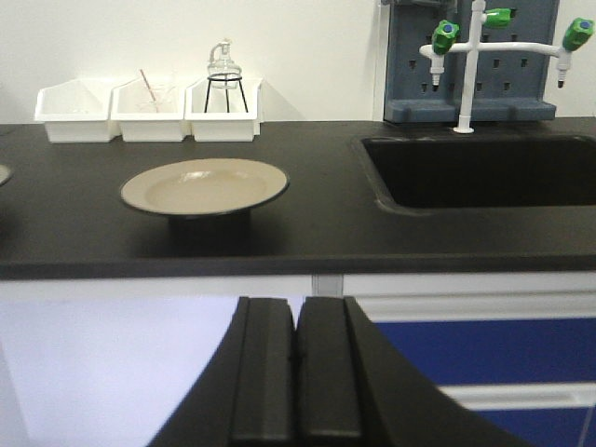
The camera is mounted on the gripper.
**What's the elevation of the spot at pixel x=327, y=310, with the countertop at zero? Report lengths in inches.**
around 8.0 inches

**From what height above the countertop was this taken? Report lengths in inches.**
around 10.7 inches

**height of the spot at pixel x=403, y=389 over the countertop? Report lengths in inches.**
around 8.3 inches

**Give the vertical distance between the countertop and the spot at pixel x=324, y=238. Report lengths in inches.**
around 0.0 inches

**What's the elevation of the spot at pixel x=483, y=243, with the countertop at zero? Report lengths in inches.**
around 0.0 inches

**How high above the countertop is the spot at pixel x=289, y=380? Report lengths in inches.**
around 8.1 inches

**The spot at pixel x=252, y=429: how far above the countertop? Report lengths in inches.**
around 8.2 inches

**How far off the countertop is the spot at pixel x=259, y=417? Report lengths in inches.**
around 8.2 inches

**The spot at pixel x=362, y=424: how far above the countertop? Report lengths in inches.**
around 8.1 inches

